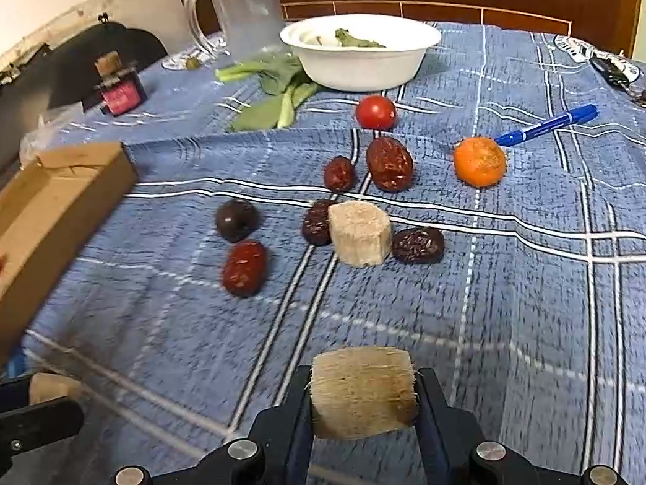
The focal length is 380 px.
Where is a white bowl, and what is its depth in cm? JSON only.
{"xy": [361, 59], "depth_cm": 27.7}
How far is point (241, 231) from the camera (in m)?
0.213
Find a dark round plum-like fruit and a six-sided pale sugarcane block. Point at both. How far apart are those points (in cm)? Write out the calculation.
Dark round plum-like fruit: at (237, 220), depth ≈ 20.9 cm
Six-sided pale sugarcane block: at (359, 232), depth ≈ 18.4 cm
Offset in the image plane ≈ 7.1 cm
Depth offset = 20.9 - 18.4 = 2.5 cm
Distance = √(offset in the image plane² + depth offset²) = √(7.1² + 2.5²) = 7.5 cm
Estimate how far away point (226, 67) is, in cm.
41.5
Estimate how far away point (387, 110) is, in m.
0.266
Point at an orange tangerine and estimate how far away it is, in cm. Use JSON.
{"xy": [480, 161], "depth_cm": 21.0}
